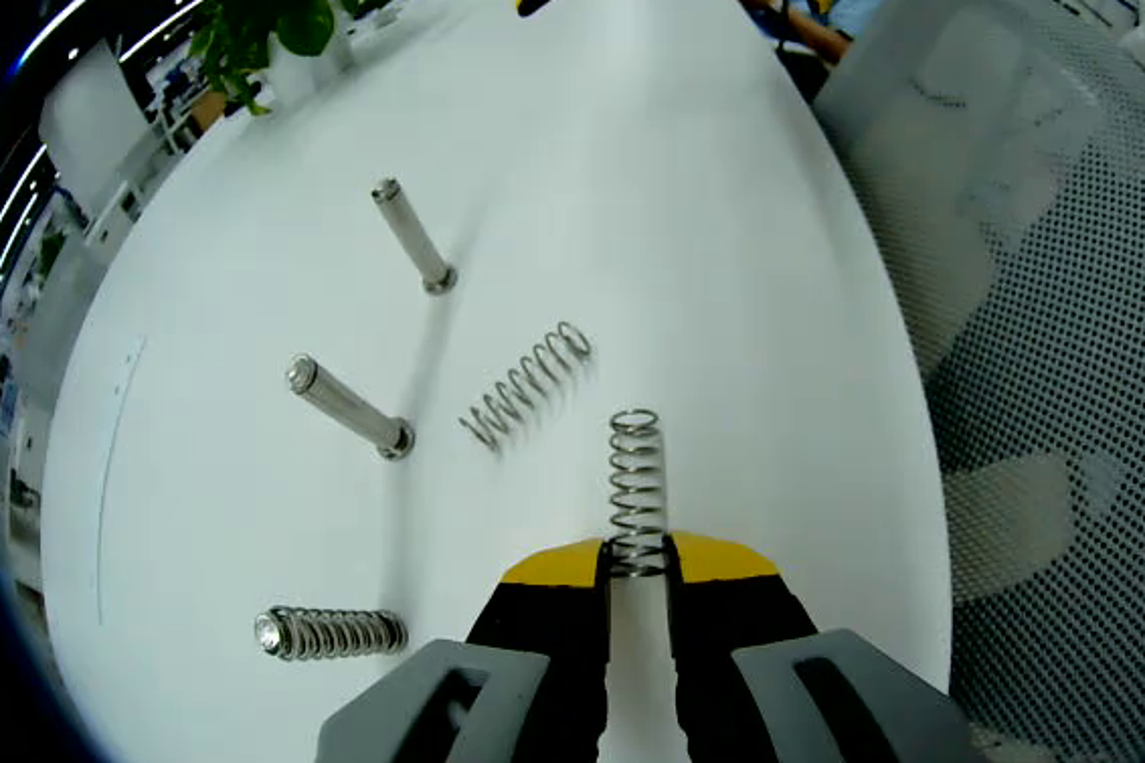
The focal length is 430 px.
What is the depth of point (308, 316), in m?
0.186
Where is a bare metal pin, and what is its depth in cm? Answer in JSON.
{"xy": [439, 274], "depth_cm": 18.0}
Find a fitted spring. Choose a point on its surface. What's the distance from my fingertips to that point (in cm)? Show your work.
Where the fingertips would meet: at (640, 542), depth ≈ 11.6 cm
Fitted spring: at (638, 476), depth ≈ 13.5 cm
Forward = object depth − fingertip depth = 13.5 − 11.6 = 1.9 cm
Right of the fingertips ≈ 0.0 cm
Down from the fingertips ≈ -1.5 cm
Straight-line distance = √(forward² + right² + down²) = √(1.9² + 0.0² + (-1.5)²) = 2.4 cm
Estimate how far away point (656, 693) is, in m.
0.098
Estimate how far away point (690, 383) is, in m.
0.152
